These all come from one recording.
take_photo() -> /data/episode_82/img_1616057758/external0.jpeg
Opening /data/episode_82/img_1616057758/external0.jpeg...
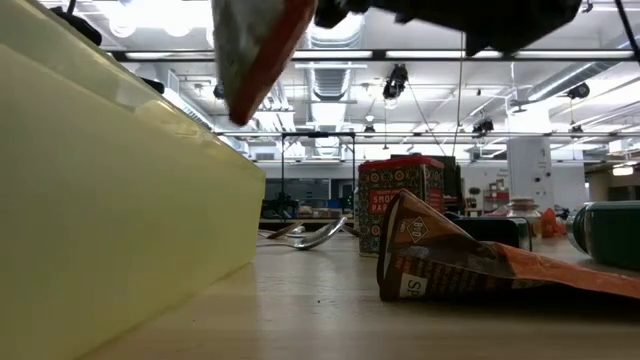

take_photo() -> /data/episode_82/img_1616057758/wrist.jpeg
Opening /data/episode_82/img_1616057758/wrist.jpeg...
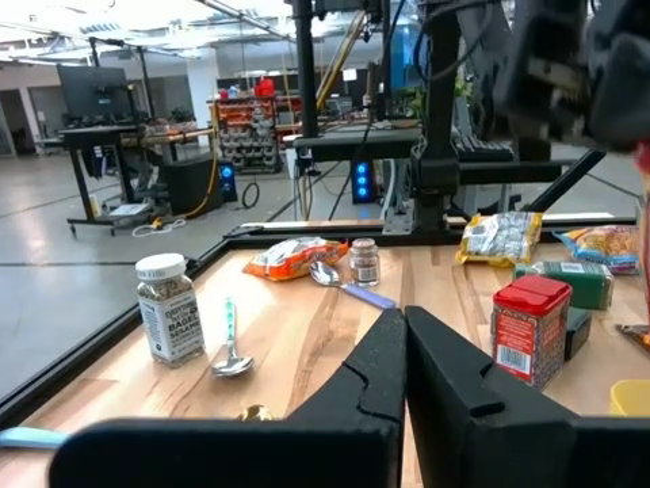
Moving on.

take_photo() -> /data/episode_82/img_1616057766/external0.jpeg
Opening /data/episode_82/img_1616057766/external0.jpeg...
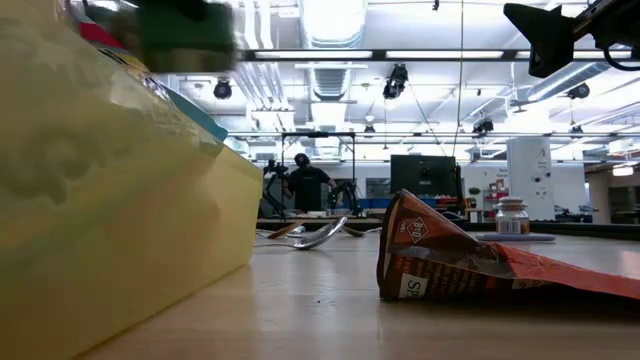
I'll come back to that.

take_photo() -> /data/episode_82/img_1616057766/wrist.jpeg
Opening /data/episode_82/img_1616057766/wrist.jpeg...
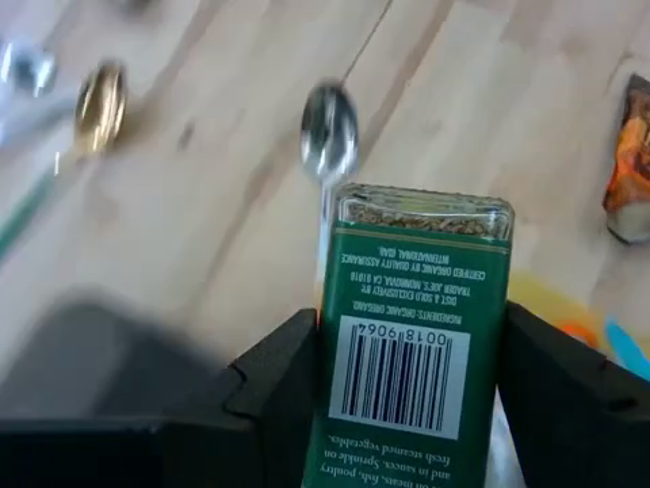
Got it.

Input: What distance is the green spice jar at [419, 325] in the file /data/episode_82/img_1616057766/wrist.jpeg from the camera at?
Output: I'd say 9.1 centimetres.
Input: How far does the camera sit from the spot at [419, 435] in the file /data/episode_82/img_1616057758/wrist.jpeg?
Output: Maybe 8.6 centimetres.
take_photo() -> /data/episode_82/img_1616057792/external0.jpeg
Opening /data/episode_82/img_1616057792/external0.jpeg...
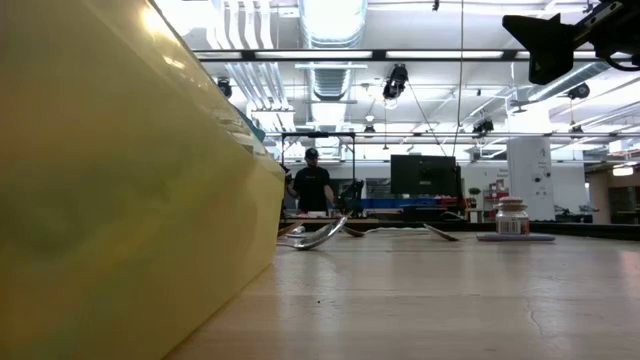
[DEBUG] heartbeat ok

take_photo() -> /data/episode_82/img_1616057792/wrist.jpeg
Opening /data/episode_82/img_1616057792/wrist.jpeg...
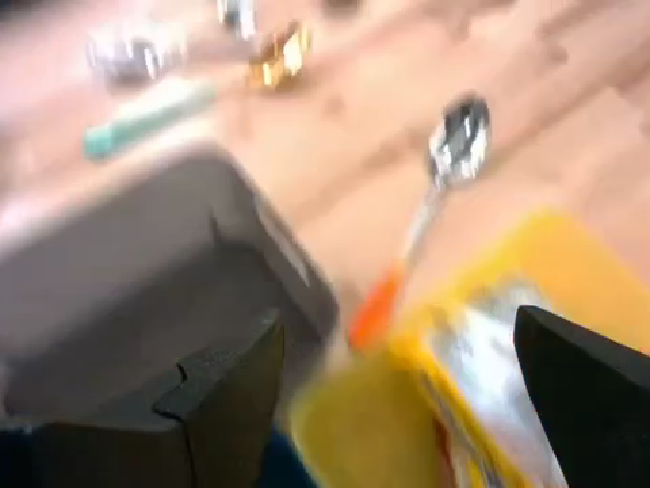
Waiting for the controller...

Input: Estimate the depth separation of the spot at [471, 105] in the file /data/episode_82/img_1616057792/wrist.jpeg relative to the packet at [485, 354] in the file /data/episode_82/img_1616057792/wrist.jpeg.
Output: By about 10.0 centimetres.
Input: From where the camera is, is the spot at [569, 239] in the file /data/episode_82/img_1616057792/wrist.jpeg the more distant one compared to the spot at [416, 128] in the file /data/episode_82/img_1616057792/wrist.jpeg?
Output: No
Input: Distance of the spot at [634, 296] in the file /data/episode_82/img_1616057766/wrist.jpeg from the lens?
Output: About 27.5 centimetres from the camera.
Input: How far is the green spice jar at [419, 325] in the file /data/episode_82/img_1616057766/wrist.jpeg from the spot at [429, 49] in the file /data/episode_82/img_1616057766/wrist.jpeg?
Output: ~29.6 centimetres
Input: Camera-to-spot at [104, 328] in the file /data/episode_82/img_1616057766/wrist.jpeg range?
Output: Roughly 31.1 centimetres.
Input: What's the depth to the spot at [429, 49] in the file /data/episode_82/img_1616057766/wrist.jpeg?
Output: 32.9 centimetres.
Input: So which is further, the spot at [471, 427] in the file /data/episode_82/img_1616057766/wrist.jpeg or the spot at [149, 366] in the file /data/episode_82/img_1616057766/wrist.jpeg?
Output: Looks like the spot at [149, 366] in the file /data/episode_82/img_1616057766/wrist.jpeg.
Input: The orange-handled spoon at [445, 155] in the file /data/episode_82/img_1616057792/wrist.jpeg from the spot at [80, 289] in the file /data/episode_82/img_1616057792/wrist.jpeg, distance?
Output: That's roughly 27.3 centimetres.
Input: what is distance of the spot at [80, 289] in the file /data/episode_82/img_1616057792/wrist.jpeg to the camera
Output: It's 31.0 centimetres away.
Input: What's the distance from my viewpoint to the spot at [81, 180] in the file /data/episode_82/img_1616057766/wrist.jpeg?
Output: Roughly 33.8 centimetres.
